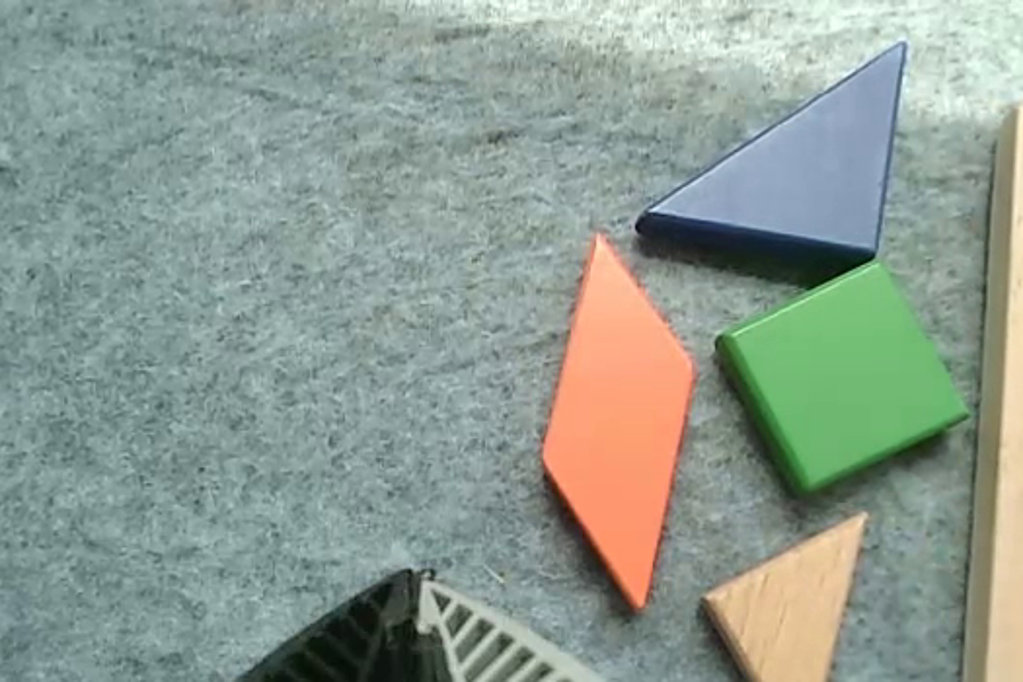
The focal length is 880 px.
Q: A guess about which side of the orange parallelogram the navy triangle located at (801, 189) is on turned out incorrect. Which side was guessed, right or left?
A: left
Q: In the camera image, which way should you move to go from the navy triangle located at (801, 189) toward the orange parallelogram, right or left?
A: left
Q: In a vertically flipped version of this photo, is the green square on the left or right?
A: right
